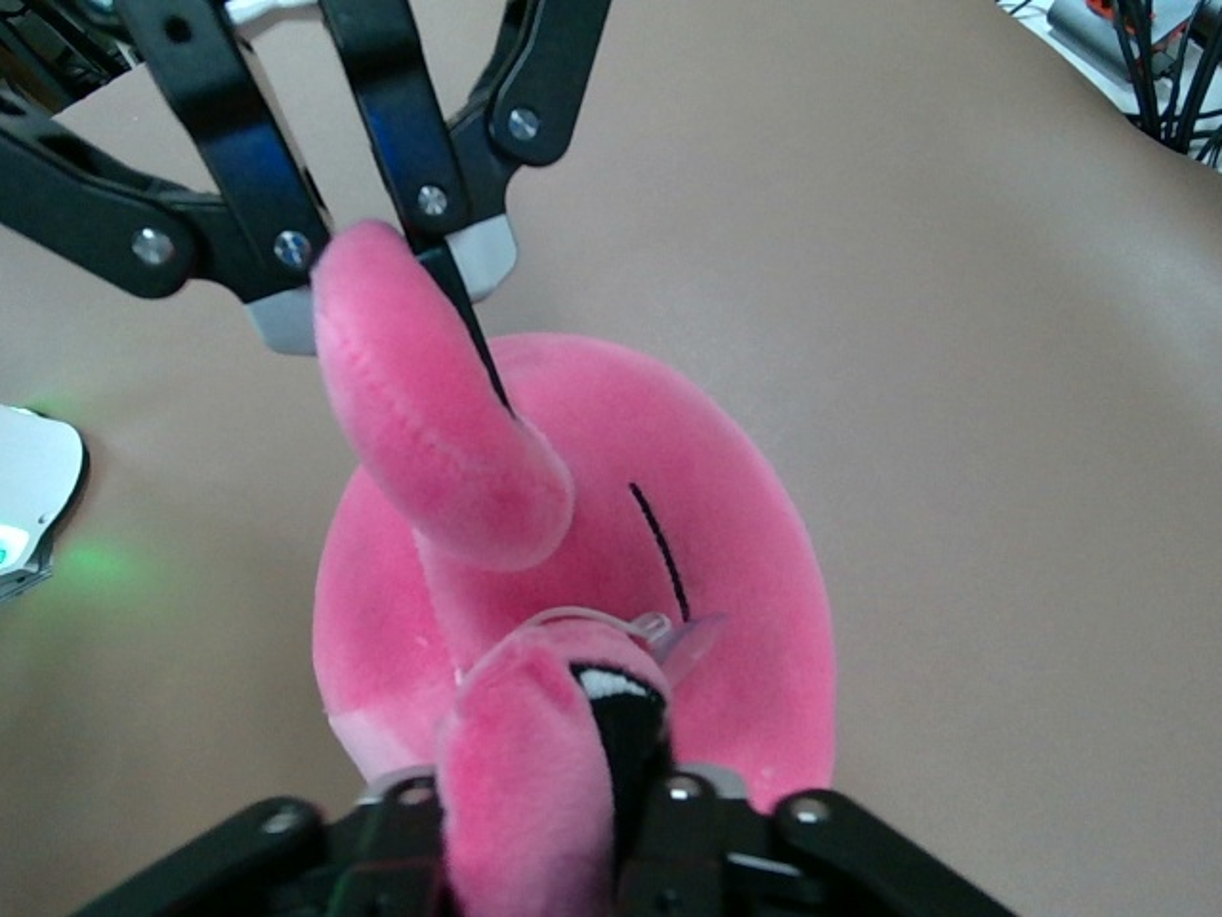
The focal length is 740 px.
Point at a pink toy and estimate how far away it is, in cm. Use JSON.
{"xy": [617, 497], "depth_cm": 18.5}
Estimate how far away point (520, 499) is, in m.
0.144
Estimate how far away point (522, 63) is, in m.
0.141
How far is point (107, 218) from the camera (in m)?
0.133
